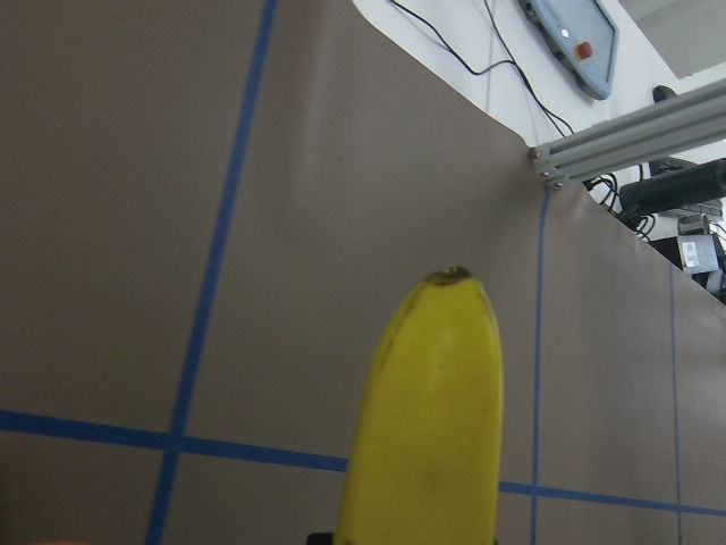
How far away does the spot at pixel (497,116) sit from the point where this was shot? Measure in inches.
32.3 in
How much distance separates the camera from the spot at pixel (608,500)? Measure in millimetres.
663 mm
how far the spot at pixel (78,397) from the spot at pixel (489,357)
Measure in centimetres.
25.5 cm
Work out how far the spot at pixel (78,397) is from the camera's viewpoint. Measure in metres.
0.300 m
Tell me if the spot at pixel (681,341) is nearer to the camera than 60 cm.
No
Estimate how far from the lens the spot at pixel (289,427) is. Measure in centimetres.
38.4 cm
